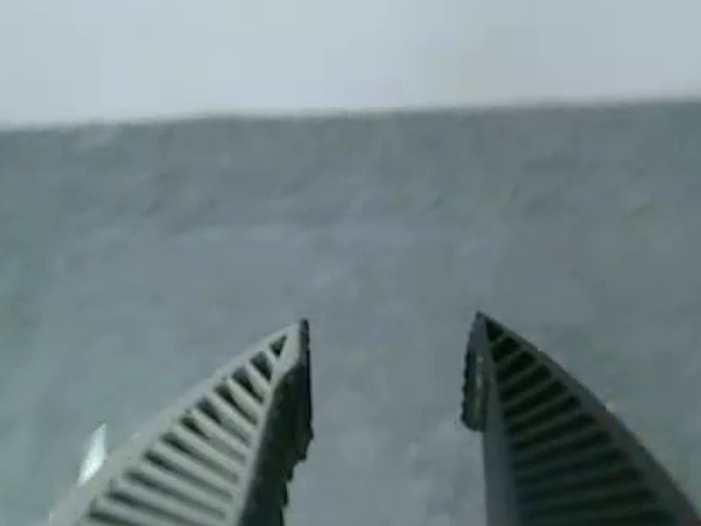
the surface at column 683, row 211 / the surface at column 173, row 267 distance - 27.2 cm
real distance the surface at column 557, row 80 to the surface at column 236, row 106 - 19.3 cm
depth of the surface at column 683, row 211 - 40.4 cm
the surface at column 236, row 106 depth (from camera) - 46.2 cm
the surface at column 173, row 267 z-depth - 40.6 cm
